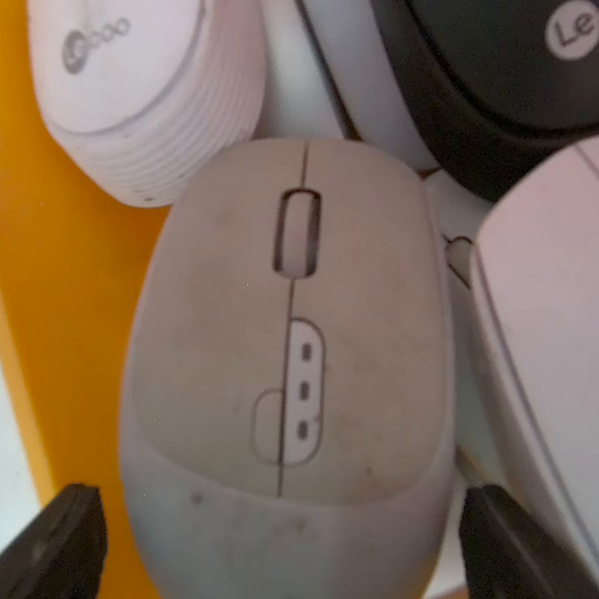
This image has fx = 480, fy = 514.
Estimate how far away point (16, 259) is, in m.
0.117
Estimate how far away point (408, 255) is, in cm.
9.8
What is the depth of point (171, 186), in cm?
12.6
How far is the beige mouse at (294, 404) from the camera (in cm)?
8.8
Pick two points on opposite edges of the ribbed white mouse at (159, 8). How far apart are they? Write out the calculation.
Actual size: about 6.2 cm
Opposite edges: (27, 15), (260, 3)
Size in pixels = sqrt((260 - 27)^2 + (15 - 3)^2) = 233 px
